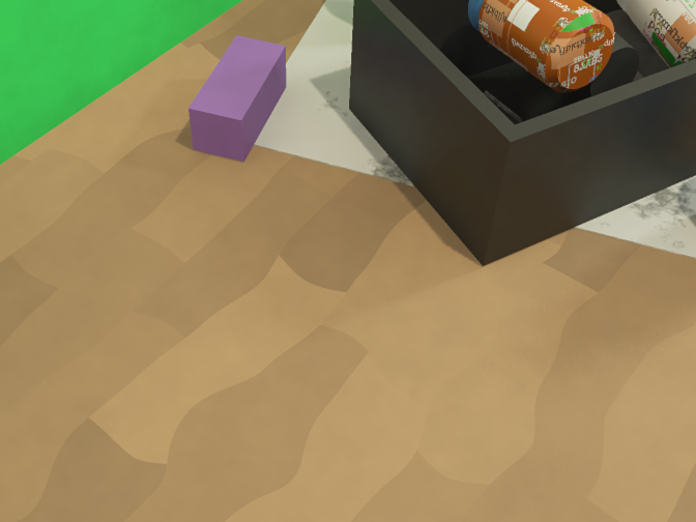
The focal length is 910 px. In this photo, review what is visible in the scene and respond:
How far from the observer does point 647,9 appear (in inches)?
27.27

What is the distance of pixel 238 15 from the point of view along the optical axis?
2.833 feet

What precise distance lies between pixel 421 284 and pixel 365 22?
206 mm

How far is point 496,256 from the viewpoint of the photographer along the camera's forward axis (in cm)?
66.4

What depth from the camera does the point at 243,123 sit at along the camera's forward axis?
2.311 ft

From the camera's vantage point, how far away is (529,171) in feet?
1.996

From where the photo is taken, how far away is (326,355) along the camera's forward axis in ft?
1.997

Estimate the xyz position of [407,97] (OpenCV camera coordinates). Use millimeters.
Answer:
(44, -121, 675)

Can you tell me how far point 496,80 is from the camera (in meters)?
0.805

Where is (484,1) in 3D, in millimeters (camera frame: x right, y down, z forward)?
(101, -193, 678)

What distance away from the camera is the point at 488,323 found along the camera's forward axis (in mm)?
631

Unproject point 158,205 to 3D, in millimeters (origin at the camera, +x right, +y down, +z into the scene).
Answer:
(-144, -42, 695)

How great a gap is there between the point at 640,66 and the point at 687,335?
229 mm

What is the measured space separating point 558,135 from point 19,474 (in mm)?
397

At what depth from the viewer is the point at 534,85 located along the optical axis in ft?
2.631
